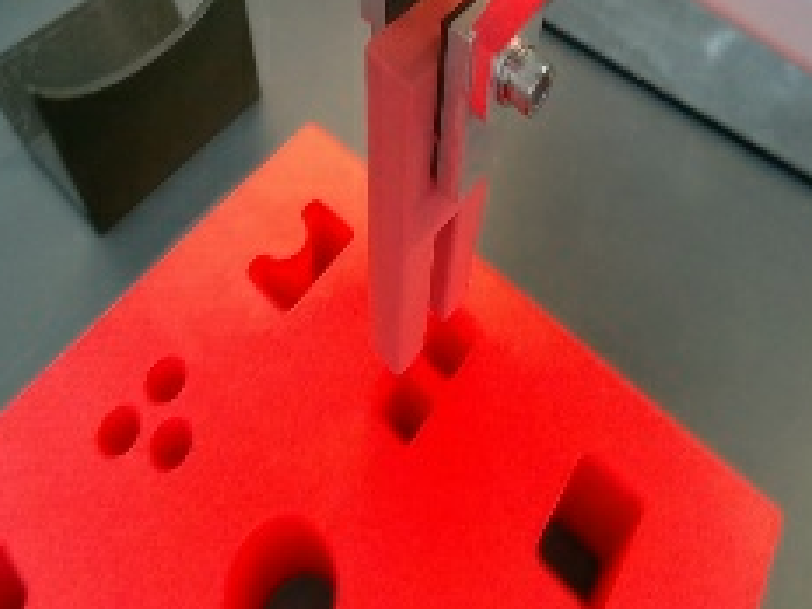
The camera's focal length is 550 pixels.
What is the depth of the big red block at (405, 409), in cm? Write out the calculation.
Physical size ≈ 23.6 cm
Edge pixels: (8, 409), (659, 409)
Size in pixels = 659 - 8 = 651 px
Distance = focal length · physical size / size in pixels = 550 · 23.6 / 651 = 19.9 cm
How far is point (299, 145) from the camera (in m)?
0.26
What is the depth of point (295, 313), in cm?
21.8
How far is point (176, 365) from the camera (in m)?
0.21
